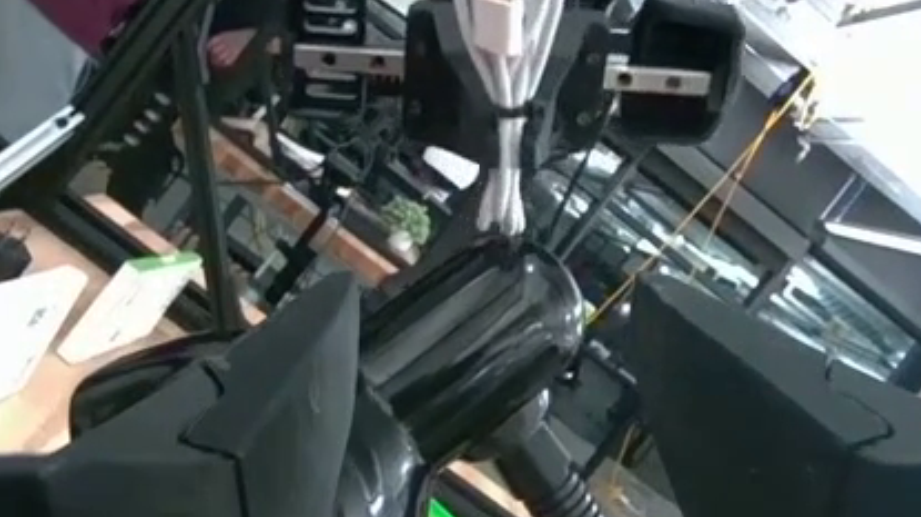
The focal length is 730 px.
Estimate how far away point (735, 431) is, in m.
0.079
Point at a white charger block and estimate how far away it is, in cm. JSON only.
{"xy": [149, 280], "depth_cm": 53.8}
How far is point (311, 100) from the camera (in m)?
0.299
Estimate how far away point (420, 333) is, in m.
0.240
